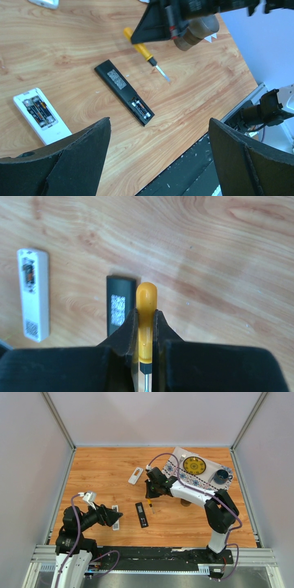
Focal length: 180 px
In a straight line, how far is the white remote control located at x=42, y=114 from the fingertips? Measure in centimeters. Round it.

around 20 centimetres

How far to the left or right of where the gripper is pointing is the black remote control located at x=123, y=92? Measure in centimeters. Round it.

7 centimetres left

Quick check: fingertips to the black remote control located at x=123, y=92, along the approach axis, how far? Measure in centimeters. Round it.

around 15 centimetres

